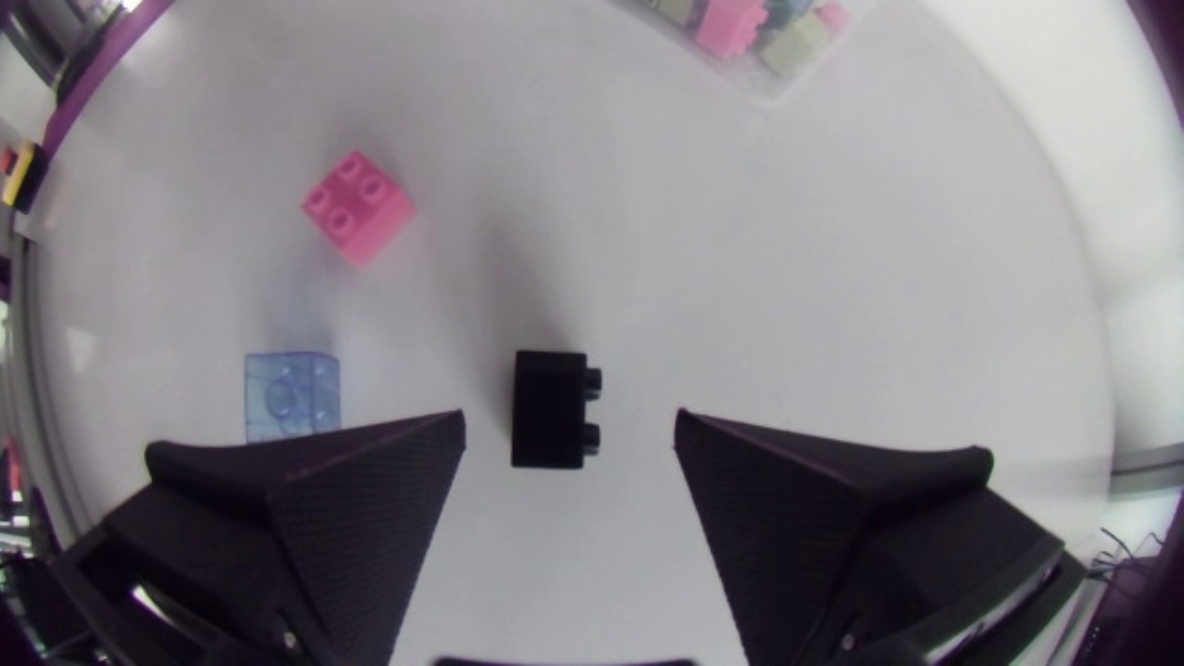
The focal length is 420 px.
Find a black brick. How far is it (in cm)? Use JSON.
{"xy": [552, 409], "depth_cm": 10.9}
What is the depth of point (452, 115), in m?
0.164
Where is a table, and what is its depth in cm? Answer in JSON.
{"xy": [888, 241], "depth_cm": 16.6}
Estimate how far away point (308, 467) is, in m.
0.049
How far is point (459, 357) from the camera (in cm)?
14.0
